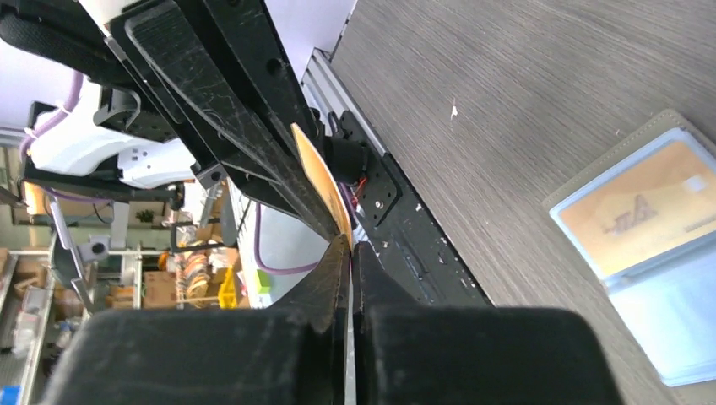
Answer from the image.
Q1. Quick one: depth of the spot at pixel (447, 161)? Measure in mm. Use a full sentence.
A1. From the viewpoint of this photo, the spot at pixel (447, 161) is 403 mm away.

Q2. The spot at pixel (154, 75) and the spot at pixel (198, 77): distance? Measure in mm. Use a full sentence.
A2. The segment joining the spot at pixel (154, 75) and the spot at pixel (198, 77) has a length of 25 mm.

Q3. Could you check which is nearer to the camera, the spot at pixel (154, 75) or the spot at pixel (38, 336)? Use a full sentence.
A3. Comparing how far the spot at pixel (154, 75) and the spot at pixel (38, 336) are from the camera, the nearer is the spot at pixel (154, 75).

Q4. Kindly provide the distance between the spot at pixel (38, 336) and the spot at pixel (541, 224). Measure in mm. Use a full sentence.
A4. Measured in 3D, the distance from the spot at pixel (38, 336) to the spot at pixel (541, 224) is 4449 mm.

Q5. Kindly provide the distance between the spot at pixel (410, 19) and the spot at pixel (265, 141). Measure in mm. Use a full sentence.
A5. The Euclidean distance from the spot at pixel (410, 19) to the spot at pixel (265, 141) measures 390 mm.

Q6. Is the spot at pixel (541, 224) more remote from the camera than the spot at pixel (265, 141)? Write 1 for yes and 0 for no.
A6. 1

